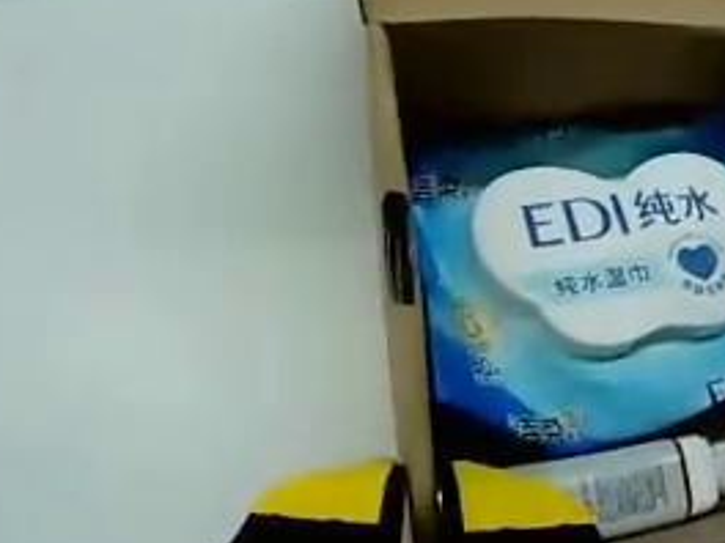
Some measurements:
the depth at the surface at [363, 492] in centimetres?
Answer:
9.6 cm
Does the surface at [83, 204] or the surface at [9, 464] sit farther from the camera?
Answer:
The surface at [83, 204]
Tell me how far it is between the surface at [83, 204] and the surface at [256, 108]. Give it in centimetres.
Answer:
9.5 cm
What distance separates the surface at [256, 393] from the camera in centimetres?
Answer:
20.6 cm
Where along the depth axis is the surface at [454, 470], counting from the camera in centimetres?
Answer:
10.4 cm
